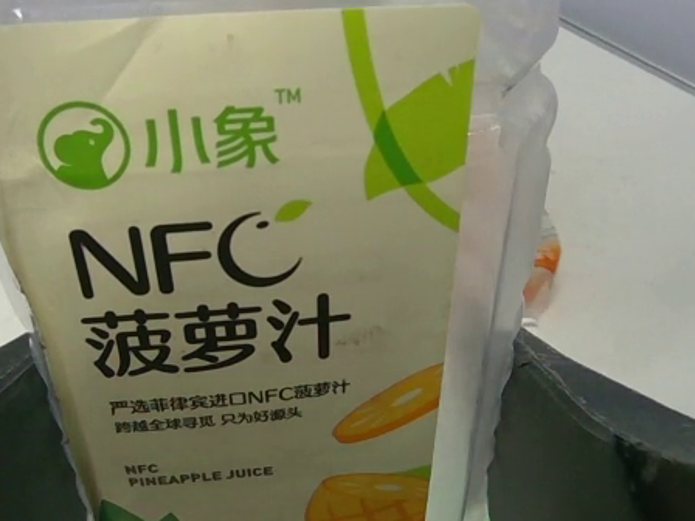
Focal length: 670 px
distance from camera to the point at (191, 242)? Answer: It's 77 mm away.
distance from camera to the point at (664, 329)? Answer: It's 539 mm away.
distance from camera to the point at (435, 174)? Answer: It's 77 mm away.
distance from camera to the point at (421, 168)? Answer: It's 76 mm away.
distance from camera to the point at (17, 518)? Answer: It's 93 mm away.
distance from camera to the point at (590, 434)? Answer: It's 82 mm away.
